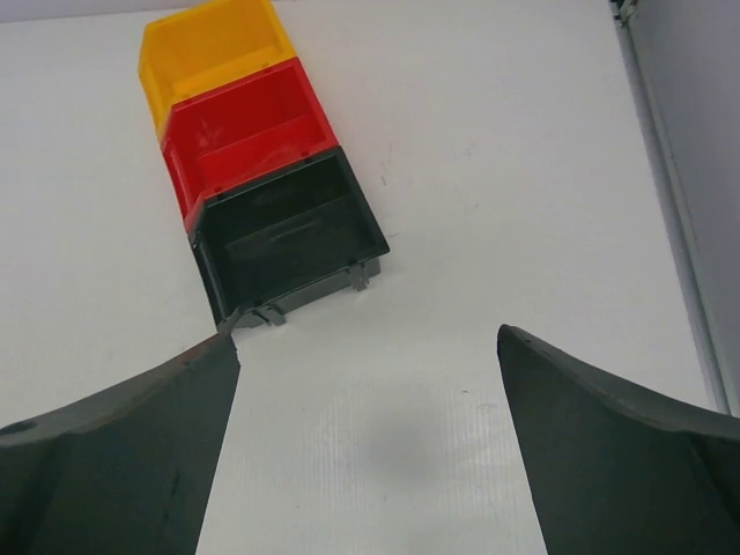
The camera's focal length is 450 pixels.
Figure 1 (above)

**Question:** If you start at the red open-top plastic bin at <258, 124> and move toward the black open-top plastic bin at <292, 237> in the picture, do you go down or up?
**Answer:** Down.

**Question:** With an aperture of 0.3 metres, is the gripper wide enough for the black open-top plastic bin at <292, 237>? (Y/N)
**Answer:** Y.

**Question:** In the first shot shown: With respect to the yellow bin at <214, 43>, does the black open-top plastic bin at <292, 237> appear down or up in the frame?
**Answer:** Down.

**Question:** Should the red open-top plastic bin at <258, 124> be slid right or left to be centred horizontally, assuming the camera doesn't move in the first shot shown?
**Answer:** Right.

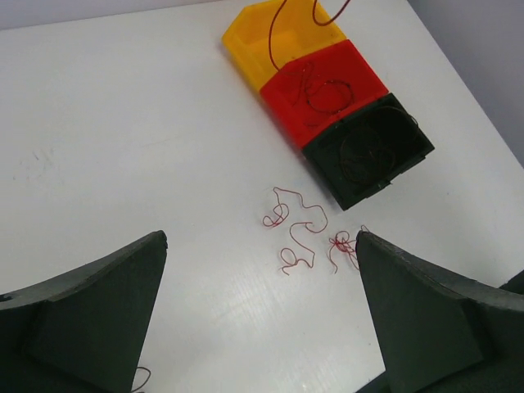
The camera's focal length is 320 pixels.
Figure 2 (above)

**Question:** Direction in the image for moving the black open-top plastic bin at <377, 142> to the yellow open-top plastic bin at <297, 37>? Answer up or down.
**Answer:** Up.

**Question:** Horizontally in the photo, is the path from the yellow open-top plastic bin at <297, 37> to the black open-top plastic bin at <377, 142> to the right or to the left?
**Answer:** Right.

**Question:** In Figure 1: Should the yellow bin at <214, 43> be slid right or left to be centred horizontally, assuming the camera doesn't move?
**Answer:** Right.

